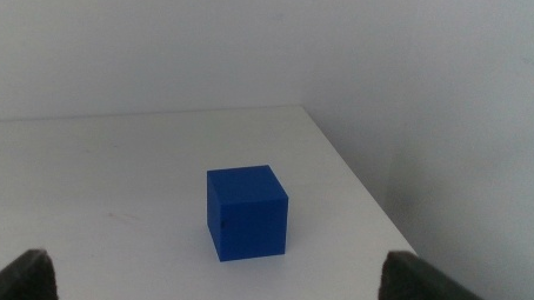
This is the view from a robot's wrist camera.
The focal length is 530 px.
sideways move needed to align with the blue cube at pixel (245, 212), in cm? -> That's 3.1 centimeters to the right.
